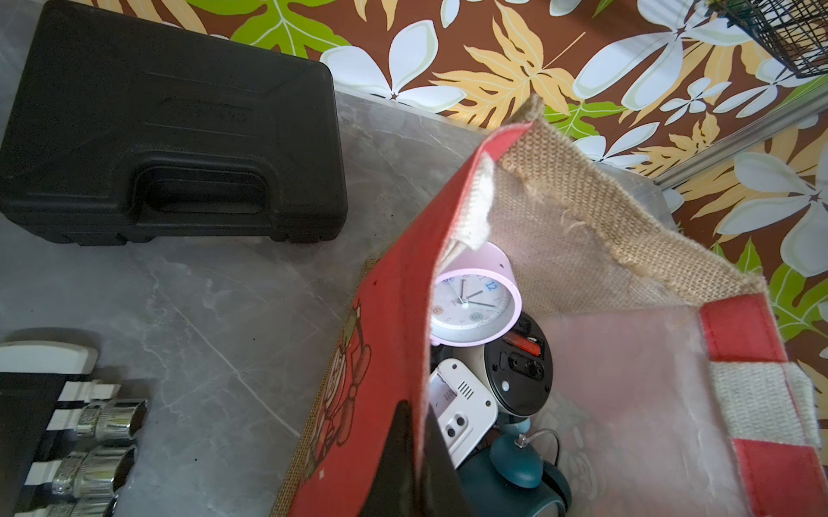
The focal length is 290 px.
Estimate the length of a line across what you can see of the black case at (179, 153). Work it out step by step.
True span ≈ 18.7 cm
Endpoints: (159, 235), (209, 36)
Span in pixels = sqrt((209 - 159)^2 + (235 - 36)^2) = 205 px
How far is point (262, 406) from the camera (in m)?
0.252
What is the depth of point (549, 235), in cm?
17.9
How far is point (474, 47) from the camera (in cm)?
40.8
